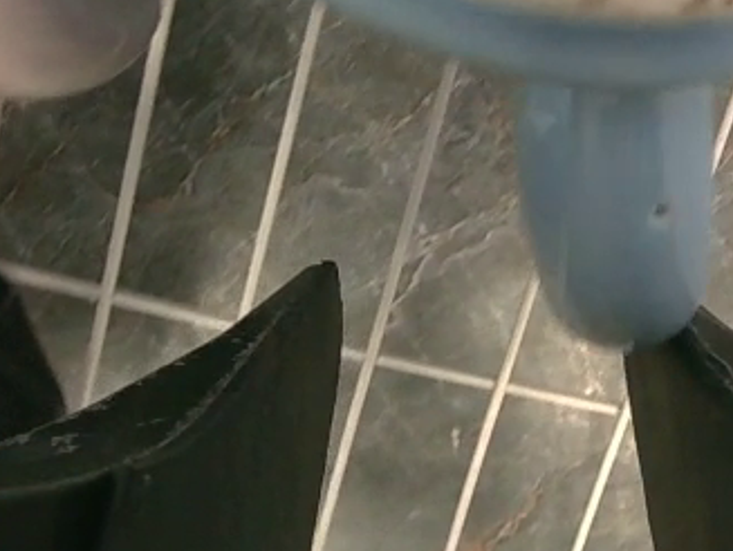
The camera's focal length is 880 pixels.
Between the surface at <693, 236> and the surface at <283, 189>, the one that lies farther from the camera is the surface at <283, 189>.
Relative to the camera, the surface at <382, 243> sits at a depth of 215 mm.
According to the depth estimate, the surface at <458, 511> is 236 mm from the camera.
